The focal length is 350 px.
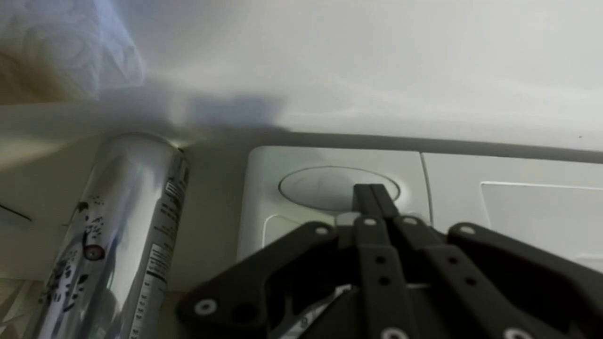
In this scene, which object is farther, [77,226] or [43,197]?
[43,197]

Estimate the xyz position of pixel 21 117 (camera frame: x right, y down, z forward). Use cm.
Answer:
(-16.3, -3.0, 20.0)

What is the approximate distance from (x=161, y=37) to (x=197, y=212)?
0.17 m

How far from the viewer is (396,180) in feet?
0.63

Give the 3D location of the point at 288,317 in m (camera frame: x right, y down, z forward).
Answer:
(-0.005, 0.046, 0.108)

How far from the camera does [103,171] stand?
192 mm

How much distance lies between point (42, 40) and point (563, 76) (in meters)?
0.24

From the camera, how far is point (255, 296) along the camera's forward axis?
9.0cm

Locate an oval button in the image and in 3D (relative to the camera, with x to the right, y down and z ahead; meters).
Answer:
(316, 189), at (0.007, 0.010, 0.185)

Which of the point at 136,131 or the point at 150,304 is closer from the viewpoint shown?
the point at 150,304

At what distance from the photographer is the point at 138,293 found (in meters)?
0.16

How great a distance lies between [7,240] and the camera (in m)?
0.34

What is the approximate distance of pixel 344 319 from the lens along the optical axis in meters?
0.08

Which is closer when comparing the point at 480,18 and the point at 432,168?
the point at 480,18

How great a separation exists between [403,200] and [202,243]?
0.24 meters

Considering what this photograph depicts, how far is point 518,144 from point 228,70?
0.622 feet

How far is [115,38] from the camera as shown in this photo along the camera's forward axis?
0.15 meters

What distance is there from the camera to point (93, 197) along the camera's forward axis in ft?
0.59
